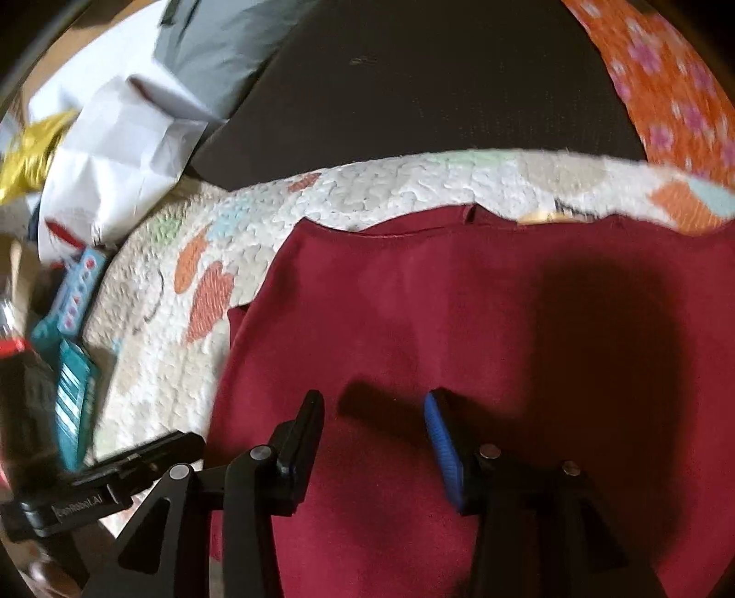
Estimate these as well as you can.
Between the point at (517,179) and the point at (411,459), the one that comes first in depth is the point at (411,459).
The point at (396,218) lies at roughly 17 centimetres from the camera.
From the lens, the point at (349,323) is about 15 centimetres away.
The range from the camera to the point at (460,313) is 12 centimetres.
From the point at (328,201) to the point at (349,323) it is 15 centimetres.
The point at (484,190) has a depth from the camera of 17 centimetres.
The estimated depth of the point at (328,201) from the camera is 24 centimetres.
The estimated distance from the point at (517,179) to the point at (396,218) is 9 centimetres.
